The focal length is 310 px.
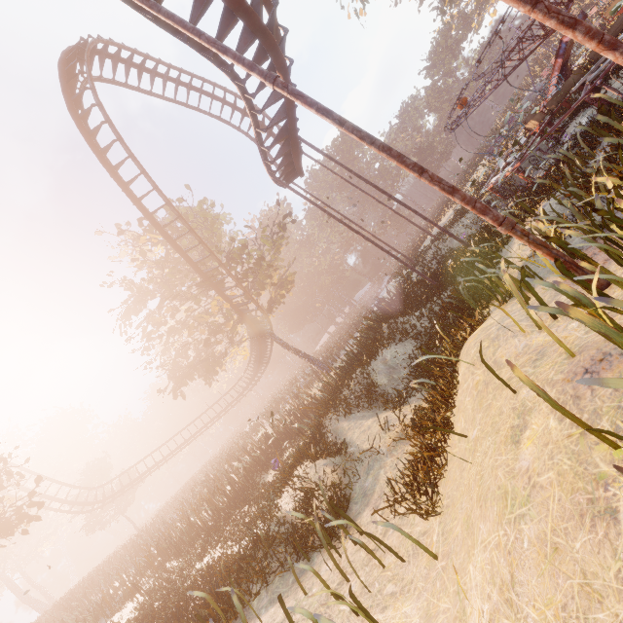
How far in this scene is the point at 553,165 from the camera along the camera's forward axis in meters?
10.3

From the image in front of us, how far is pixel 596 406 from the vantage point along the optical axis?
8.25ft

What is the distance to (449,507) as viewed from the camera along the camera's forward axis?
4.49 metres

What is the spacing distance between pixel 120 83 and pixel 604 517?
1091 inches

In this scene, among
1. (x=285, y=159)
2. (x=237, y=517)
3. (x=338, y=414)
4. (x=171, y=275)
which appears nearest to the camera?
(x=338, y=414)

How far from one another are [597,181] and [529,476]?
17.0ft

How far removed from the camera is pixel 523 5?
3.69m

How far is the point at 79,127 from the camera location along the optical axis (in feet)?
50.6

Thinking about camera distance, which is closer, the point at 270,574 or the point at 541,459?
the point at 541,459

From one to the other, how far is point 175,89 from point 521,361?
28.3 metres

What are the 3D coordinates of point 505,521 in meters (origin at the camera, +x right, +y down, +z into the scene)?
(1.76, 1.90, 2.82)

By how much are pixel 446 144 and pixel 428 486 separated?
195ft

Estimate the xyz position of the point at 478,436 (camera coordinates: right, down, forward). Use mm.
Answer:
(2359, 1768, 4402)

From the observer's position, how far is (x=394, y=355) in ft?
37.1

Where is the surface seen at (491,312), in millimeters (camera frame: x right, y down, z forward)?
(4113, 33, 7133)

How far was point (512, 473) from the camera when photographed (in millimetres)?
2980

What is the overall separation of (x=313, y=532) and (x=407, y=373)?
18.3 feet

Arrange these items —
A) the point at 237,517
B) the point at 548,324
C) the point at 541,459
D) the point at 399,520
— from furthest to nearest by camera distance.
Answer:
1. the point at 237,517
2. the point at 399,520
3. the point at 548,324
4. the point at 541,459

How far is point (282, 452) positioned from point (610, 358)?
15.5 meters

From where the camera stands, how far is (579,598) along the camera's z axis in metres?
2.00

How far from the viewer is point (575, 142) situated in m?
10.0

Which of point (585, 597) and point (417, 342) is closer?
point (585, 597)

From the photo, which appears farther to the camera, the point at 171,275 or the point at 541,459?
the point at 171,275
